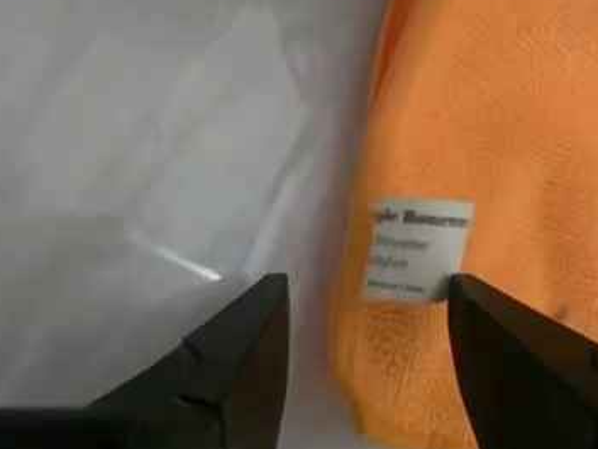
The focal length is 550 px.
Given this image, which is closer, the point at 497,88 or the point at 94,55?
the point at 94,55

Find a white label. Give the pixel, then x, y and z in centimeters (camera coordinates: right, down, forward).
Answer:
(420, 251), at (2.5, 0.6, 11.4)

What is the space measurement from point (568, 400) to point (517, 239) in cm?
8.8

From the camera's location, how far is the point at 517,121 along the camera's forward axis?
14.9 centimetres

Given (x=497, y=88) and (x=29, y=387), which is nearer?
(x=29, y=387)

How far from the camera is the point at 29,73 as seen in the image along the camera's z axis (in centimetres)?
11.0

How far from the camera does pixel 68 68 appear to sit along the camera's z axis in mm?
113

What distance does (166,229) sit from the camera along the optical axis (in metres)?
0.118

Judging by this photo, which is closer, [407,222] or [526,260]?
[407,222]

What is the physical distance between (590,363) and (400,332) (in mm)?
60

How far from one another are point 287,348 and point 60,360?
4.3 centimetres

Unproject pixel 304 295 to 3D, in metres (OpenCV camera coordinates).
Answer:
(0.001, 0.017, 0.130)

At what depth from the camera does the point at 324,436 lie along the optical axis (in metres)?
0.128

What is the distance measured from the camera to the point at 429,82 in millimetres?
137

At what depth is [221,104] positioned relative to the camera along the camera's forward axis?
4.99 inches

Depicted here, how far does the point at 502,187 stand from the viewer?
5.70 inches

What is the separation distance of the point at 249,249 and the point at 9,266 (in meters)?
0.048

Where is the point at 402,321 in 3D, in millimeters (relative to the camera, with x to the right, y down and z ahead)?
(24, 22, 127)
